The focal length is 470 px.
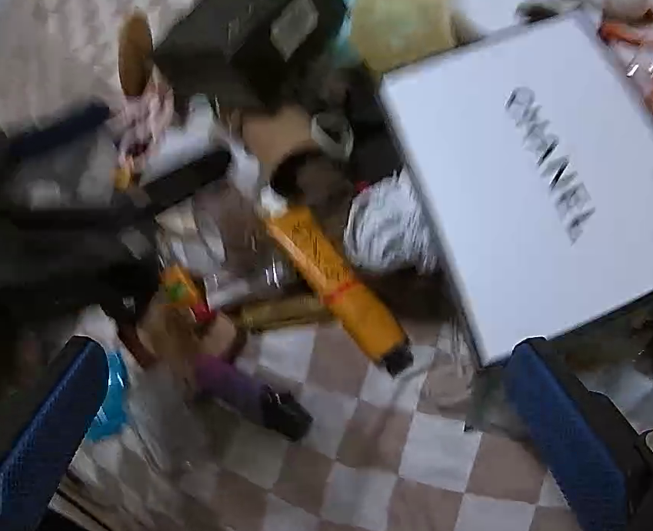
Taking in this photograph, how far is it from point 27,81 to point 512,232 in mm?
362

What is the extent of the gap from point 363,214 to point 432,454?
0.425ft

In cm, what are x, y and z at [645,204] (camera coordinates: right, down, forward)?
(10.4, -1.6, 12.8)

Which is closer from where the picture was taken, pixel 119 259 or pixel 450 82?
pixel 119 259

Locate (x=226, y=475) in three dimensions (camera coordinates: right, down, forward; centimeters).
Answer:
(-6.4, 14.0, 28.7)

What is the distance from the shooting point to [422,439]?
23.5 centimetres

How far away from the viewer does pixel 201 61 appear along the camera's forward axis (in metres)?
0.247

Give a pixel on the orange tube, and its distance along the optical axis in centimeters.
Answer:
[338,285], 25.1 centimeters

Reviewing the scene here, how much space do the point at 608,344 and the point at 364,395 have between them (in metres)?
0.131

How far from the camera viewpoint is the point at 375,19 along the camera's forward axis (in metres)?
0.224

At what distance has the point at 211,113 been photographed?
0.382 metres

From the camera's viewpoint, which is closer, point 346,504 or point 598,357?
point 598,357

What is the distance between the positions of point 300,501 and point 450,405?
0.350 ft

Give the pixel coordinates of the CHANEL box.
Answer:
(538, 169)

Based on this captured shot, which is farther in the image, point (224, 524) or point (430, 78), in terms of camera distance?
point (224, 524)

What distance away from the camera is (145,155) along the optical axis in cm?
38.9

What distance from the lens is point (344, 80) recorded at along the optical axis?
245mm

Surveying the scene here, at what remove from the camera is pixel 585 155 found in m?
0.137

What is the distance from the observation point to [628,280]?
127 mm
